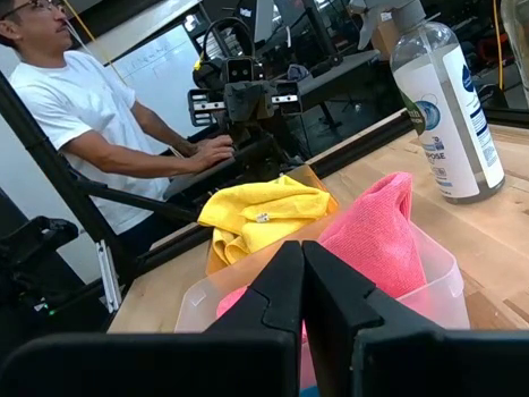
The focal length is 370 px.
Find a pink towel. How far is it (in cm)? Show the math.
Location: (367, 237)
Endpoints: (356, 199), (422, 268)
Size in pixels = √((422 − 356)² + (268 − 199)²) = 95 px
Physical size ≈ 7.9 cm
Distance from the camera = focal length × physical size ÷ size in pixels = 370 × 7.9 ÷ 95 = 30.8 cm
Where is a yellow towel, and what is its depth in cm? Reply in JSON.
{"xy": [256, 211], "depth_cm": 53.7}
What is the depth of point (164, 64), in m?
3.493
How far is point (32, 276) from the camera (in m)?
0.818
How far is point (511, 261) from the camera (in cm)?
32.6
